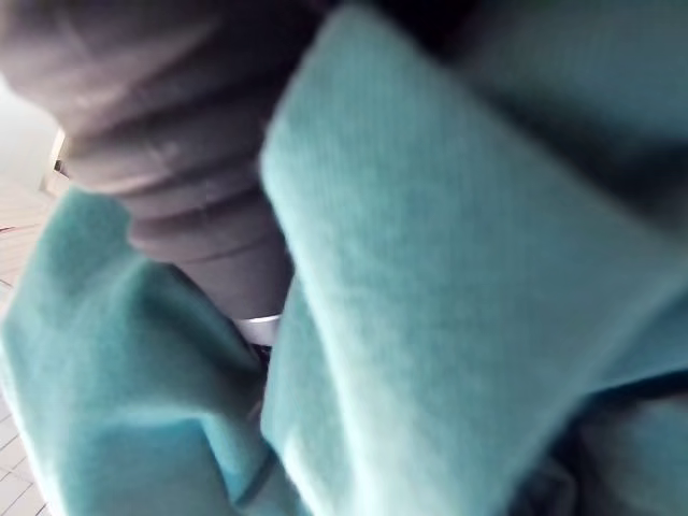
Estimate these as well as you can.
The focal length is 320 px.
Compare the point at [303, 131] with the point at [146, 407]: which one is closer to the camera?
the point at [303, 131]

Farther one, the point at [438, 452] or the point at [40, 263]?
the point at [40, 263]

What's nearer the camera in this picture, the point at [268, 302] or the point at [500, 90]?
the point at [500, 90]

